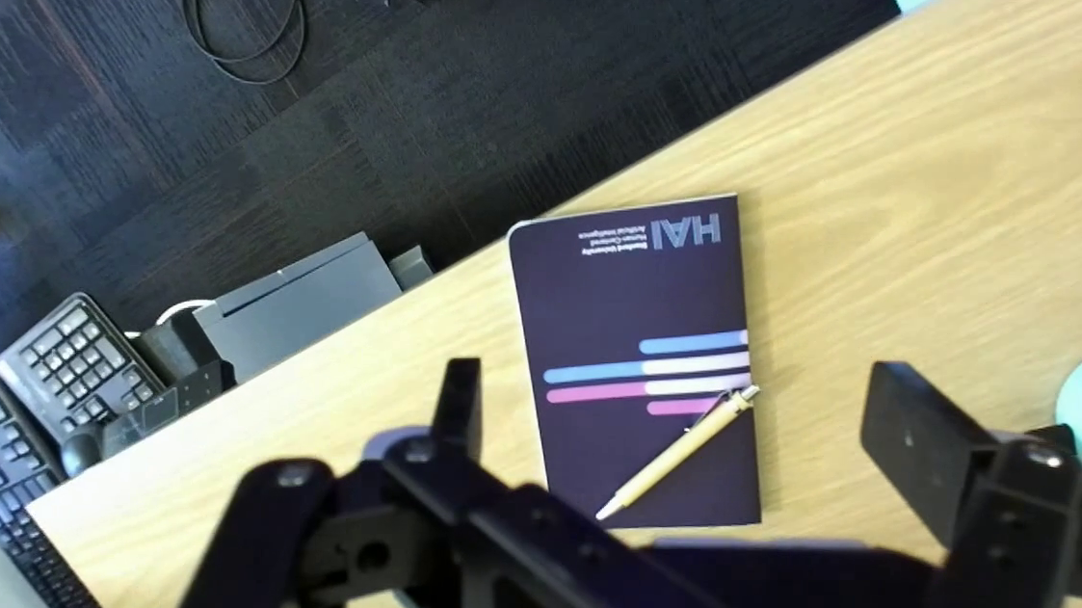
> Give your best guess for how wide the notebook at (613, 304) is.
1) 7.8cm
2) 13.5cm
2)
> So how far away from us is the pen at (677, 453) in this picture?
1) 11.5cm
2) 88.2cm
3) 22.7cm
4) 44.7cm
4)
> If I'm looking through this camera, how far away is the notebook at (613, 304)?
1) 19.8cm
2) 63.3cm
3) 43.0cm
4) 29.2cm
3)
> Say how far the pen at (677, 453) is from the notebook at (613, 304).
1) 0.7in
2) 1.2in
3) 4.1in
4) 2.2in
3)
